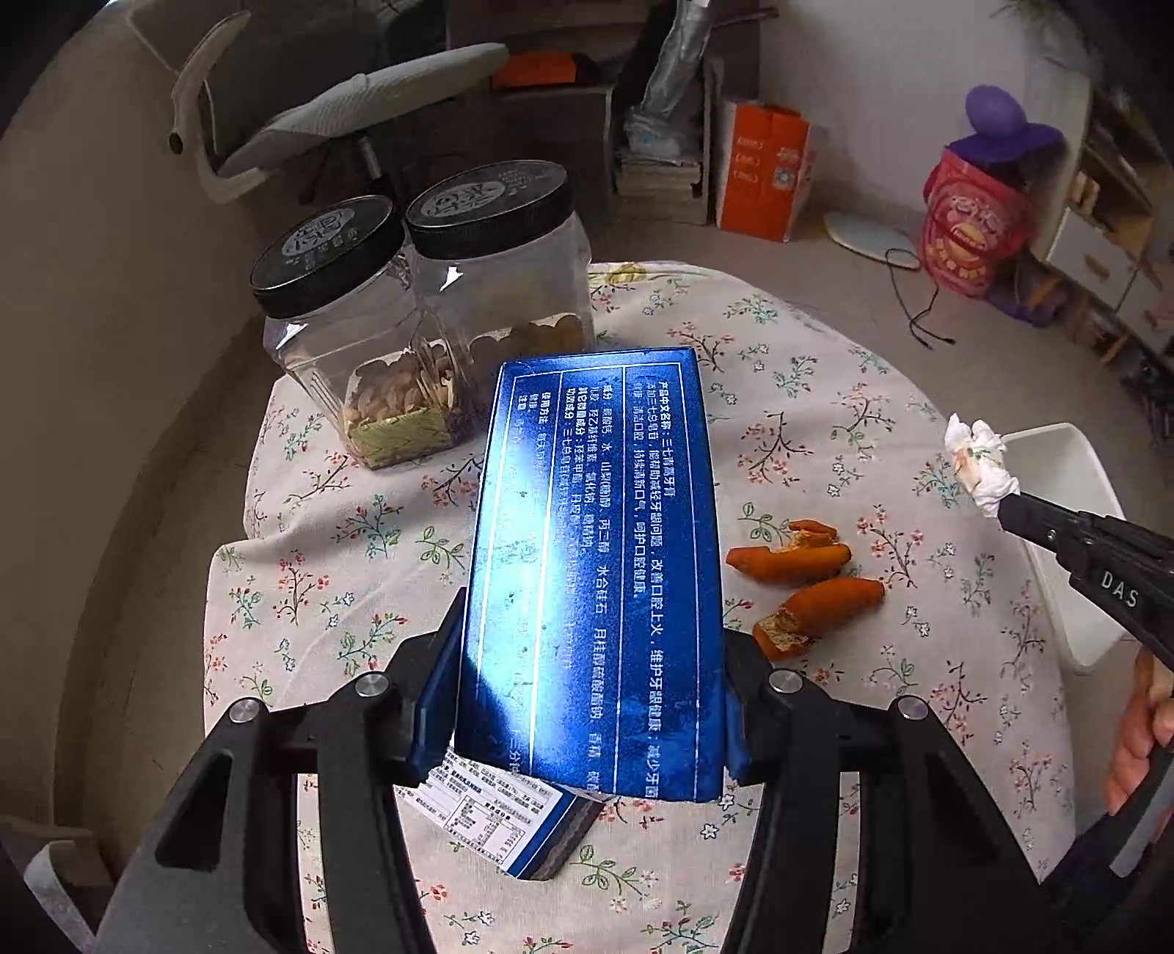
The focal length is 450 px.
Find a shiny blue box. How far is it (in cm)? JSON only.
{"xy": [593, 614], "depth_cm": 8.9}
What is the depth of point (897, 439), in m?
0.27
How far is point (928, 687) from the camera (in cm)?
18.6
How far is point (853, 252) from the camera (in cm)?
84.6
